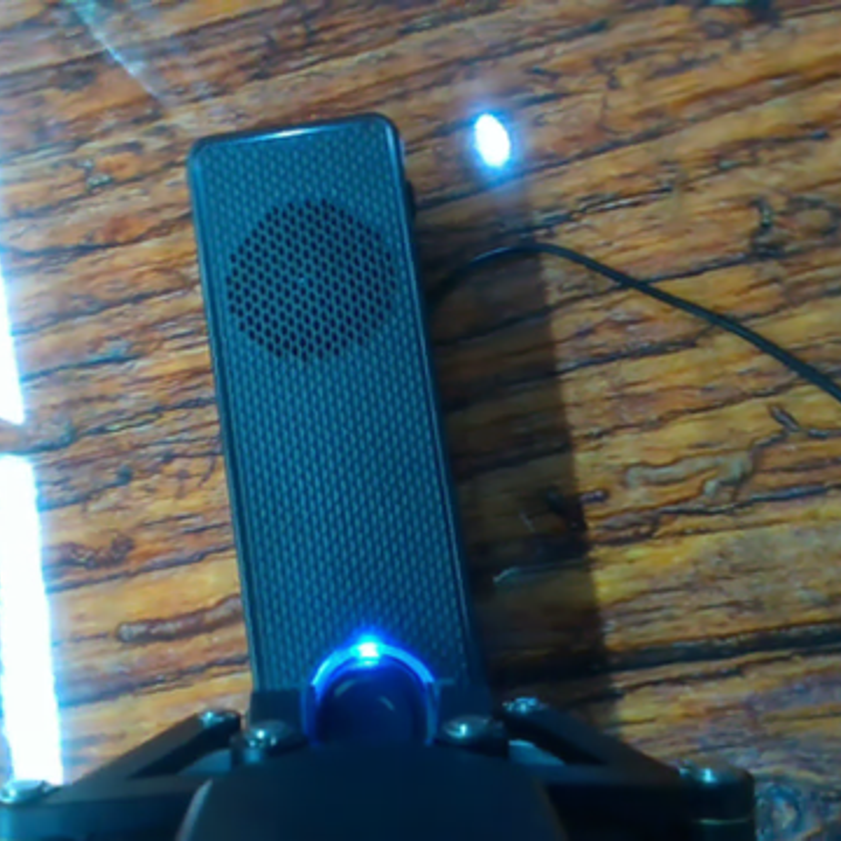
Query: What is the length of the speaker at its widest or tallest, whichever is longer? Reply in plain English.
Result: The longest measurement of the speaker is around 5.5 inches.
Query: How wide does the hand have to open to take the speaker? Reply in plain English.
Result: The real-world width of the speaker is close to 2.2 inches.
